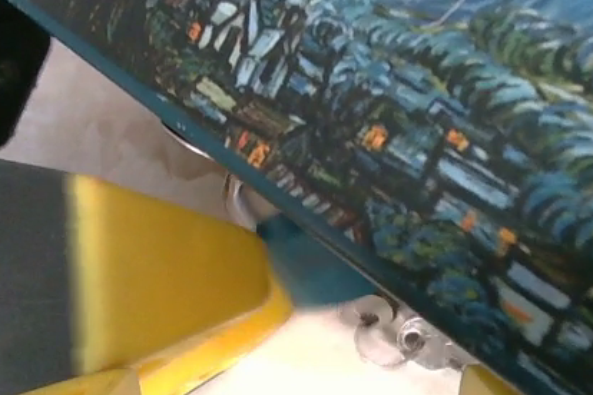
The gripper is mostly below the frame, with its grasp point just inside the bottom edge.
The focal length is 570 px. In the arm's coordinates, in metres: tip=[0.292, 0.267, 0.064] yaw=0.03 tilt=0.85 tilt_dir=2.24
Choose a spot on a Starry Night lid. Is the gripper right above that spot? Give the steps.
Starry Night lid: at (481, 90)
Spot straight below the gripper: (419, 360)
Offset right in the picture ≈ 0.038 m
Offset up in the picture ≈ 0.039 m
Picture right, in the arm's axes = (cos(yaw), sin(yaw)) = (cos(0.03), sin(0.03)) = (1.000, 0.030)
Picture up, in the arm's axes = (-sin(yaw), cos(yaw)) = (-0.030, 1.000)
Move = offset right · picture right + offset up · picture up = 0.038 · (1.000, 0.030) + 0.039 · (-0.030, 1.000) = (0.037, 0.040) m
Goal = tip + move = (0.292, 0.267) + (0.037, 0.040) = (0.329, 0.307) m
Length of the move = √(0.037² + 0.040²) = 0.054 m
Lined up (within 0.02 m)? 0.054 ≥ 0.02, so no
